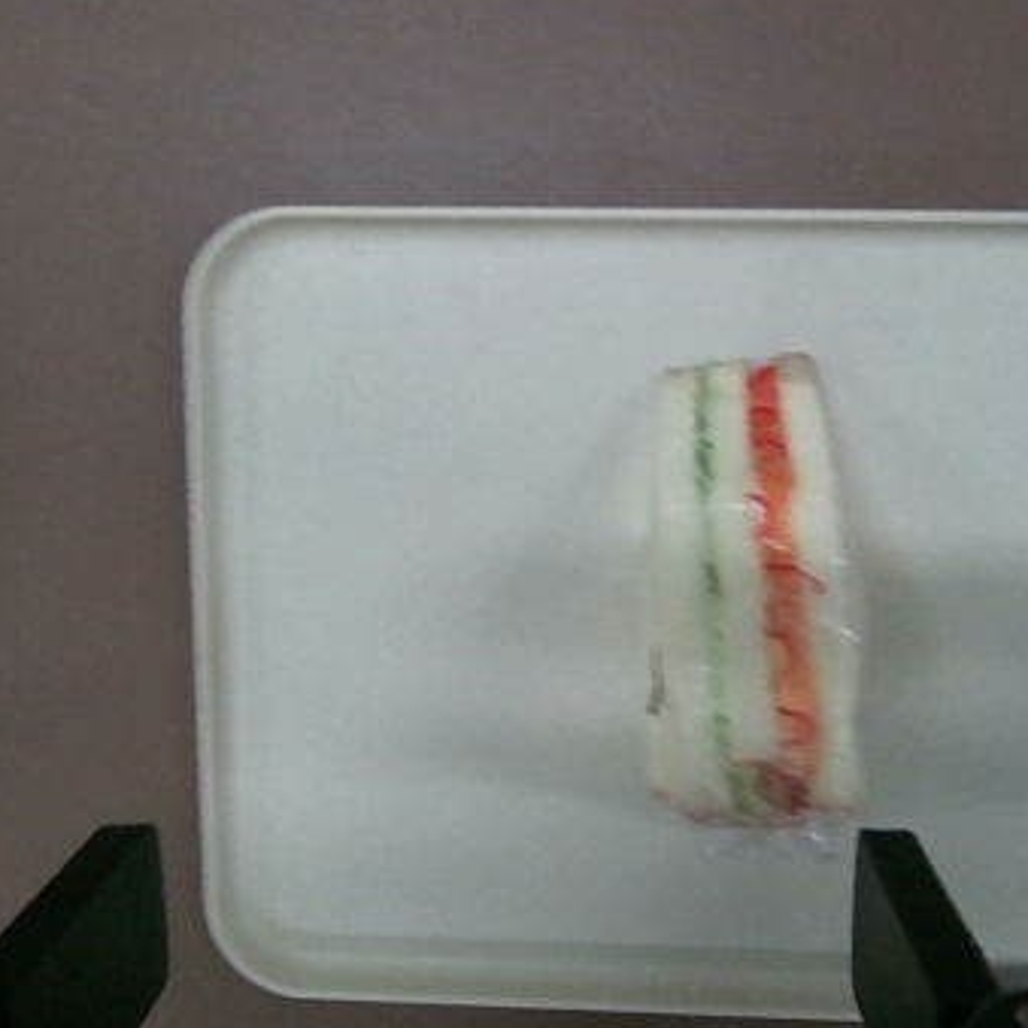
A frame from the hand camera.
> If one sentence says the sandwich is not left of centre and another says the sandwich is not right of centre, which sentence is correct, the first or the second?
The first
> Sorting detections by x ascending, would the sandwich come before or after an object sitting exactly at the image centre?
After
